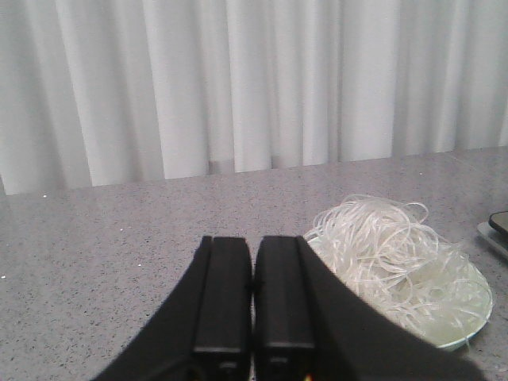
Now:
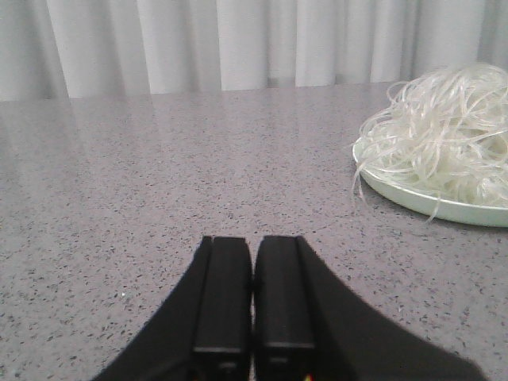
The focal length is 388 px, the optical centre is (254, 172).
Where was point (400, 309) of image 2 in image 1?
out of view
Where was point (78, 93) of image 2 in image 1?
[17, 185]
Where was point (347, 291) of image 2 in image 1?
on the gripper
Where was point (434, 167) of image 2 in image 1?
hidden
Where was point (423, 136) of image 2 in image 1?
[344, 272]
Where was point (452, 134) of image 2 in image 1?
[367, 273]
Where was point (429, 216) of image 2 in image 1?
hidden
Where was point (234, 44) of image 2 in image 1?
[177, 135]
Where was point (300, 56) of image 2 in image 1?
[239, 145]
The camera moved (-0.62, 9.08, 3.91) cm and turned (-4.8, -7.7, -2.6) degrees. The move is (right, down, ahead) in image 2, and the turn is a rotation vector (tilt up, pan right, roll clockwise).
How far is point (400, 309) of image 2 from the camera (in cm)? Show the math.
In image 1: out of view, so can't triangulate
Depth ≈ 20.6 cm
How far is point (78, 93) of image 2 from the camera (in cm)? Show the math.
In image 1: (17, 185)
Lens distortion: small
With the camera's turn undone = (17, 185) rotated by (4.8, 7.7, 2.6) degrees = (84, 144)
Shift in y = 144 − 93 = 51 px
Pixels from centre = 144 − 172 = -28 px
Depth = (focal length × move down − pixels from centre × move ahead) / shift = (388 × 9.08 − (-28) × 3.91) / 51 = (3523.04 − (-109.48)) / 51 = 3632.52 / 51 = 71.2 cm
